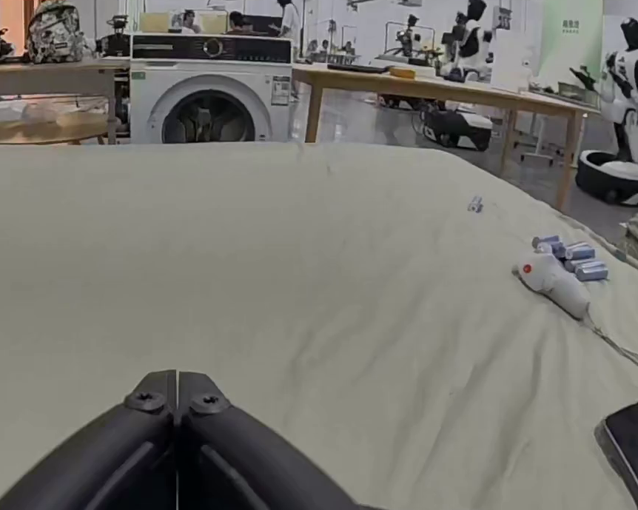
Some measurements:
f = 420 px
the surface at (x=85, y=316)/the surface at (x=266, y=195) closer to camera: surface at (x=85, y=316)
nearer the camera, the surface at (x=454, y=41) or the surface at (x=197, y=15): surface at (x=454, y=41)
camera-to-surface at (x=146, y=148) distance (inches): 35.8
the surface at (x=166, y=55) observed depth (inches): 49.9
